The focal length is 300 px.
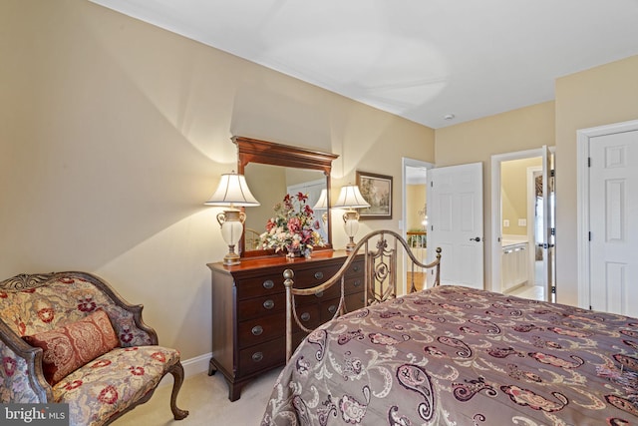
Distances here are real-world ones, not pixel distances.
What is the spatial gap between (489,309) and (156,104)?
8.87ft

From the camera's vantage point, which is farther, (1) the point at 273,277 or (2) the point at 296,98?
(2) the point at 296,98

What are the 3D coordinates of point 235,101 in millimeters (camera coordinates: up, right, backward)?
(1024, -763, -2705)

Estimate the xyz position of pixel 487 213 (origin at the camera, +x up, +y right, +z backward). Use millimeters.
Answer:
(0, 2427, -4238)

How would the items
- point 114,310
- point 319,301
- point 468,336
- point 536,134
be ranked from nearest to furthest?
point 468,336 → point 114,310 → point 319,301 → point 536,134

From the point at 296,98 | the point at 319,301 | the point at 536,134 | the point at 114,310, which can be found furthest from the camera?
the point at 536,134

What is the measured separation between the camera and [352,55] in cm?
272

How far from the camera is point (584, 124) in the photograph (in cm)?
304

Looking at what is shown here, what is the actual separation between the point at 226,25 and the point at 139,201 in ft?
4.98

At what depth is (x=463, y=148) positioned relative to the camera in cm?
459

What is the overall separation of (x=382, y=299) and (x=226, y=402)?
1.33 meters

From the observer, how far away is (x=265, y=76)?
114 inches

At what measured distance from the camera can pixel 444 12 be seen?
2180 mm

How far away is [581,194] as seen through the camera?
3023 mm

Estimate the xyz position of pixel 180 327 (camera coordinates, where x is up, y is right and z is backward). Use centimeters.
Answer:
(-93, -112, -239)

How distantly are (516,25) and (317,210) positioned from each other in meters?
2.33

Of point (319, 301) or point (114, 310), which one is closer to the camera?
point (114, 310)

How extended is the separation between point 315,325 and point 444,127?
385cm

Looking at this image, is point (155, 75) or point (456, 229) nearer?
point (155, 75)

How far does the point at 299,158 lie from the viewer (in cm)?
308

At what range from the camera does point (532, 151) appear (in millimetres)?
3844

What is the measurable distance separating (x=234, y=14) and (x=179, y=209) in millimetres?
1538

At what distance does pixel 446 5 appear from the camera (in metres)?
2.11
